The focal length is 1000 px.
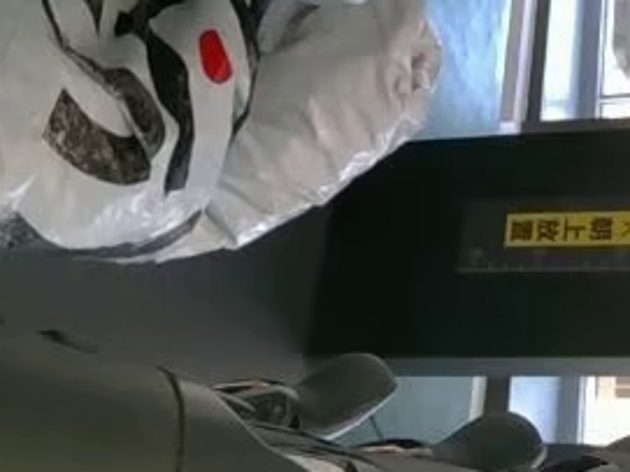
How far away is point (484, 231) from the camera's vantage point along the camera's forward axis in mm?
579

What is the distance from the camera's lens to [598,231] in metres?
0.548

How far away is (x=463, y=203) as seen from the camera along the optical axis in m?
0.592

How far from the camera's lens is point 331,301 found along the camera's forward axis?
0.606 metres

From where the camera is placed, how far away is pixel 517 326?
548 millimetres

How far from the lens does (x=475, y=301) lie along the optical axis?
1.853 feet

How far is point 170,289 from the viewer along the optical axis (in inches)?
18.71

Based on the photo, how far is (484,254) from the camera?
57.3cm

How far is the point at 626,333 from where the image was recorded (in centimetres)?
51.9
